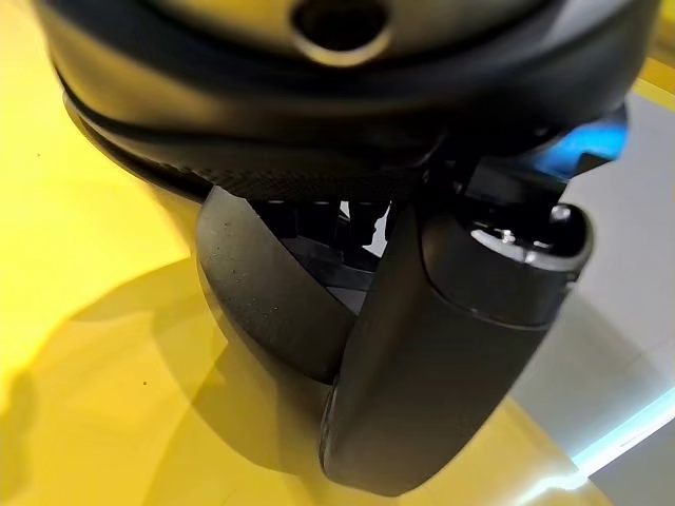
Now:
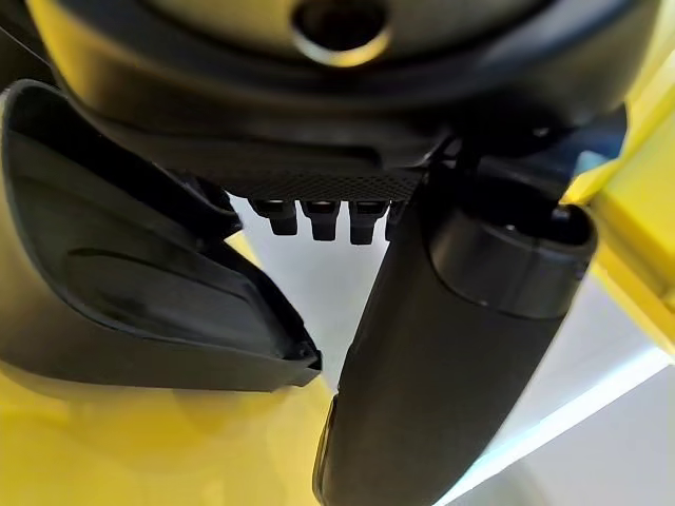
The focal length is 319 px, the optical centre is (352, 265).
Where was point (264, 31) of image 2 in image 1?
on the gripper
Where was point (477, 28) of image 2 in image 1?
on the gripper
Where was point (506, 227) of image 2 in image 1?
on the gripper
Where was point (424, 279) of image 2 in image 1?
on the gripper
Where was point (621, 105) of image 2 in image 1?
on the gripper
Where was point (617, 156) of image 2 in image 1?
on the gripper
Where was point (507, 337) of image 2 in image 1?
on the gripper
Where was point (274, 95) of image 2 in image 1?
on the gripper
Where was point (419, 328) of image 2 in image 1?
on the gripper
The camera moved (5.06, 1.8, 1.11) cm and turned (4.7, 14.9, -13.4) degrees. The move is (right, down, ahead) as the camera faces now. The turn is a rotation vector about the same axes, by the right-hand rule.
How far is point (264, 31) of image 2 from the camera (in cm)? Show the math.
Same point in image 1: it moves with the camera, so can't triangulate
Depth ≈ 4.3 cm
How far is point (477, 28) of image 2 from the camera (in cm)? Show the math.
Same point in image 1: it moves with the camera, so can't triangulate
Depth ≈ 4.2 cm
